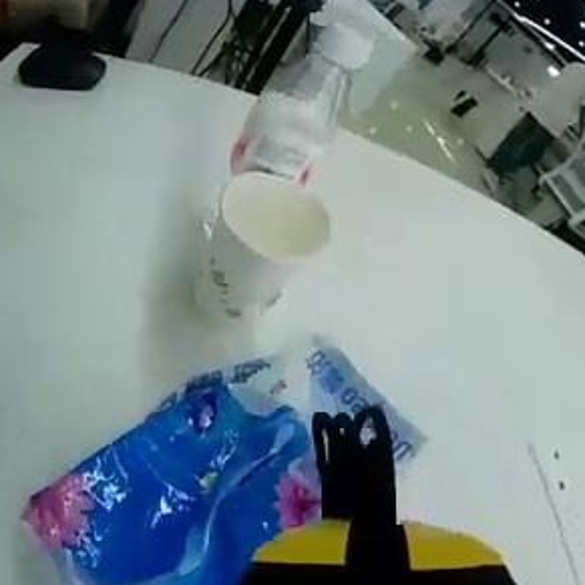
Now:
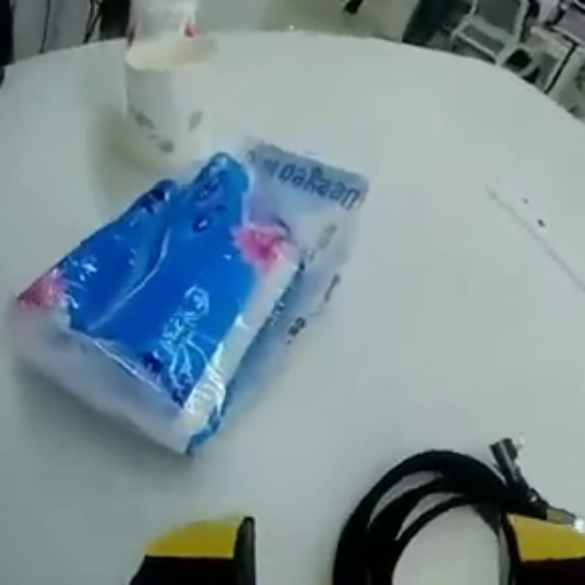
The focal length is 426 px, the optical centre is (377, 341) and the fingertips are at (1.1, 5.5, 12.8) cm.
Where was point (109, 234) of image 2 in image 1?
[146, 440]
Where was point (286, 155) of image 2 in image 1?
[352, 372]
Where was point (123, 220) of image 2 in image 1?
[165, 422]
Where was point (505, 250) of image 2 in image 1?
[519, 520]
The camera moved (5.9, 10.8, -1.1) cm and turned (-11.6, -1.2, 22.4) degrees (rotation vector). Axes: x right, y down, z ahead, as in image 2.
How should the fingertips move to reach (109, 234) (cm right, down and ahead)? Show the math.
Same point in image 1: (146, 440)
Lens distortion: too large to triangulate
Depth by eye ≈ 18.2 cm
Right of the camera ≈ -13.7 cm
Down from the camera ≈ -5.5 cm
From the fingertips = (right, down, depth) - fingertips = (-13.7, -5.5, 18.2) - (1.1, 5.5, 12.8) = (-14.8, -11.0, 5.4) cm
Between the fingers? no
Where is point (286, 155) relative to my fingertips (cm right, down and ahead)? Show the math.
Same point in image 1: (352, 372)
Lens distortion: too large to triangulate
Depth by eye ≈ 27.4 cm
Right of the camera ≈ -6.4 cm
Down from the camera ≈ -13.1 cm
From the fingertips = (right, down, depth) - fingertips = (-6.4, -13.1, 27.4) - (1.1, 5.5, 12.8) = (-7.5, -18.6, 14.6) cm
Between the fingers? no
